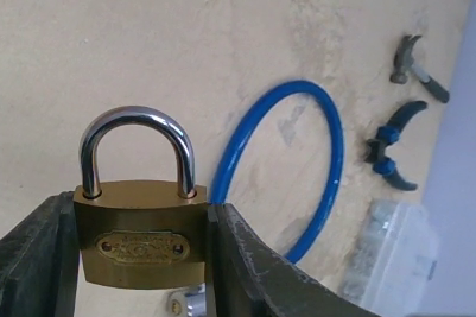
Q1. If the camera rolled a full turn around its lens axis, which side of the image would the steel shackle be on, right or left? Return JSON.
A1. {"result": "left"}

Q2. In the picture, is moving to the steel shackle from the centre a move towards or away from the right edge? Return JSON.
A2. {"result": "away from"}

